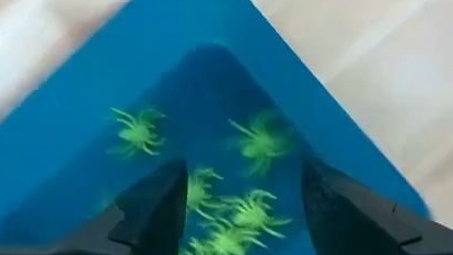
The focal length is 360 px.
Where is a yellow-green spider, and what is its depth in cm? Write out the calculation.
Pixel: (251, 208)
Opposite edges: (251, 229), (261, 191)
Size in the image = √((261 - 251)² + (229 - 191)²) = 39 px
Real size ≈ 2.0 cm
Depth = focal length × real size / size in the image = 360 × 2.0 / 39 = 18.5 cm
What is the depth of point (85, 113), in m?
0.175
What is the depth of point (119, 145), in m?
0.184
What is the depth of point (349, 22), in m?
0.176
